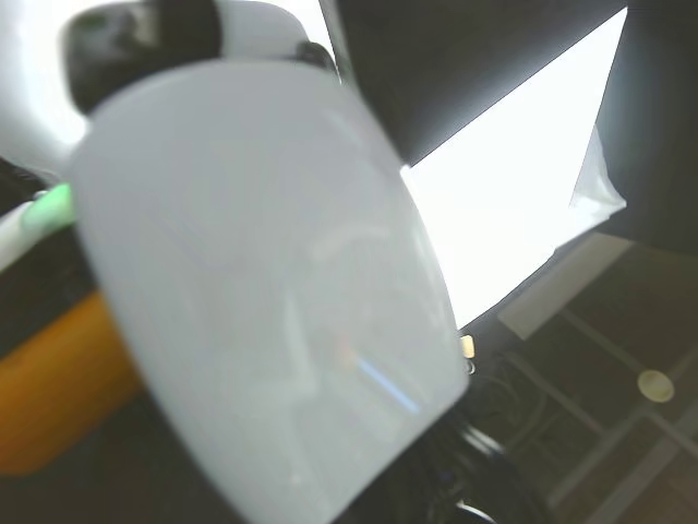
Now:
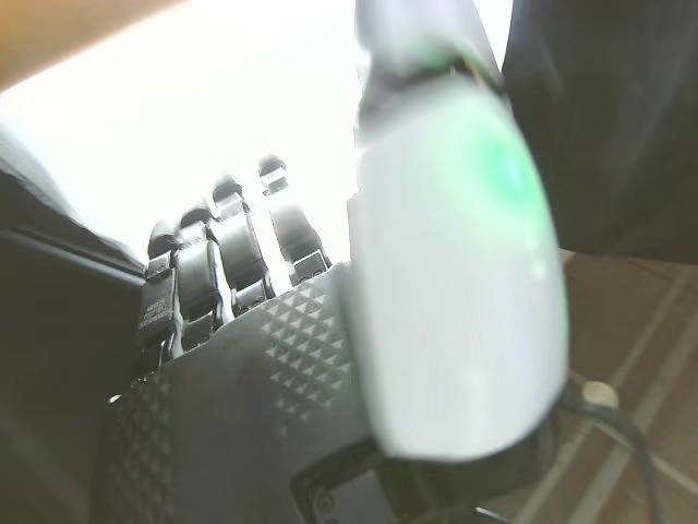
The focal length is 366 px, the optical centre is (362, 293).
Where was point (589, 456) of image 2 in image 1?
[633, 443]
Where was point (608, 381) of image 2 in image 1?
[667, 370]
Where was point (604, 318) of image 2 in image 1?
[675, 303]
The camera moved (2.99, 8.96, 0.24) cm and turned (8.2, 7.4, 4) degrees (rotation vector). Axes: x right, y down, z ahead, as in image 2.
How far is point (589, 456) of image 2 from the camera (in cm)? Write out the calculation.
Same point in image 1: (633, 443)
Lens distortion: too large to triangulate
Estimated depth ≈ 183.9 cm
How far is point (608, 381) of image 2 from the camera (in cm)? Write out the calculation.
Same point in image 1: (667, 370)
Lens distortion: too large to triangulate
Estimated depth ≈ 199.5 cm
